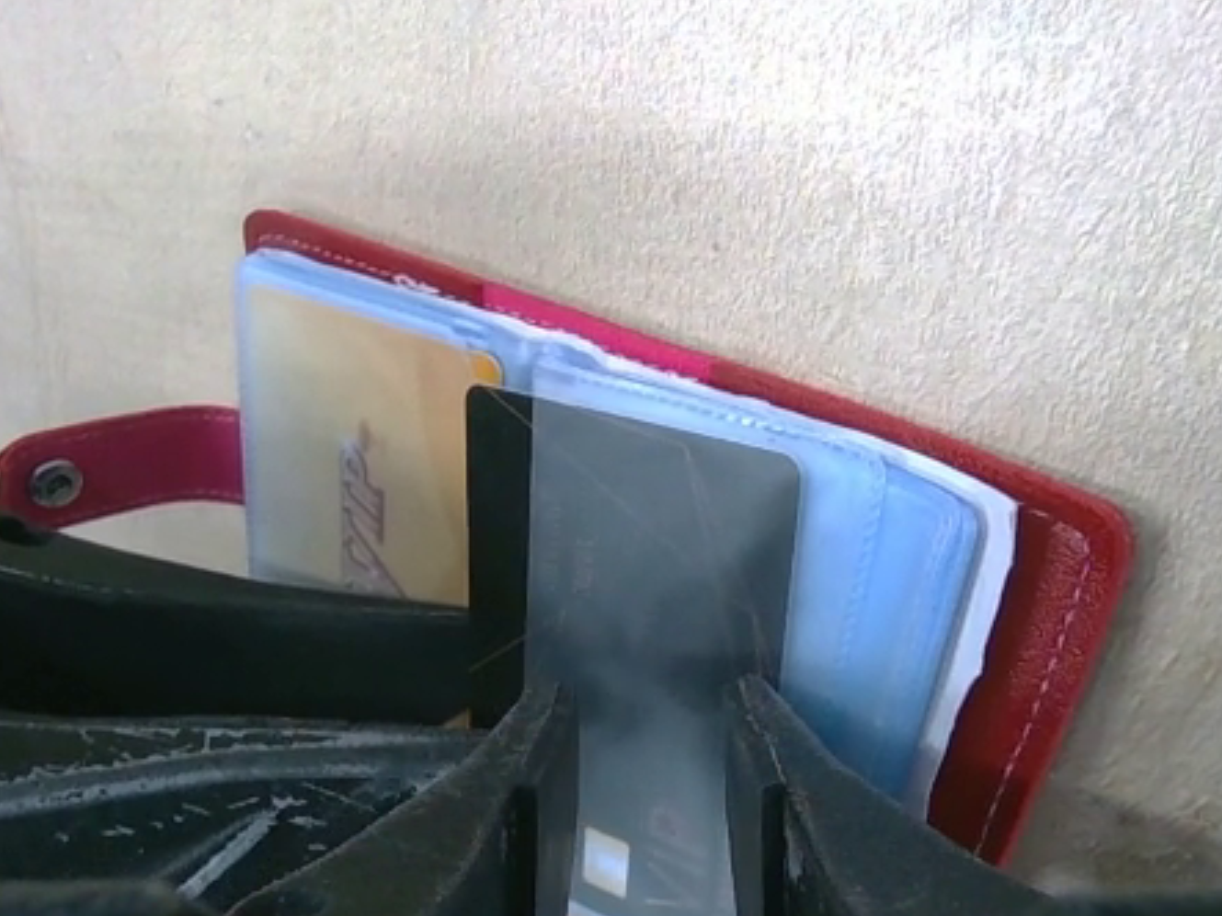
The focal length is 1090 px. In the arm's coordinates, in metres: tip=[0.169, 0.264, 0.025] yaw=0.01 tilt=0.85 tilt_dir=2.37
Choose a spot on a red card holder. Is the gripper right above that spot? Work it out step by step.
Red card holder: pixel (1074, 536)
Where the gripper would land: (687, 682)
Gap right in the picture ≈ 0.050 m
Gap up in the picture ≈ 0.030 m
Picture right, in the arm's axes = (cos(yaw), sin(yaw)) = (cos(0.01), sin(0.01)) = (1.000, 0.010)
Picture up, in the arm's axes = (-sin(yaw), cos(yaw)) = (-0.010, 1.000)
Move = gap right · picture right + gap up · picture up = 0.050 · (1.000, 0.010) + 0.030 · (-0.010, 1.000) = (0.050, 0.030) m
New position = tip + move = (0.169, 0.264) + (0.050, 0.030) = (0.219, 0.294) m
Distance to move = √(0.050² + 0.030²) = 0.058 m
Lined up (within 0.02 m)? 0.058 ≥ 0.02, so no
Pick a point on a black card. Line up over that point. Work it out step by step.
Black card: pixel (633, 544)
Where the gripper would land: (687, 682)
Gap right in the picture ≈ -0.009 m
Gap up in the picture ≈ 0.020 m
Picture right, in the arm's axes = (cos(yaw), sin(yaw)) = (cos(0.01), sin(0.01)) = (1.000, 0.010)
Picture up, in the arm's axes = (-sin(yaw), cos(yaw)) = (-0.010, 1.000)
Move = gap right · picture right + gap up · picture up = -0.009 · (1.000, 0.010) + 0.020 · (-0.010, 1.000) = (-0.009, 0.020) m
New position = tip + move = (0.169, 0.264) + (-0.009, 0.020) = (0.160, 0.284) m
Distance to move = √((-0.009)² + 0.020²) = 0.022 m
Lined up before the move (within 0.02 m)? 0.022 ≥ 0.02, so no
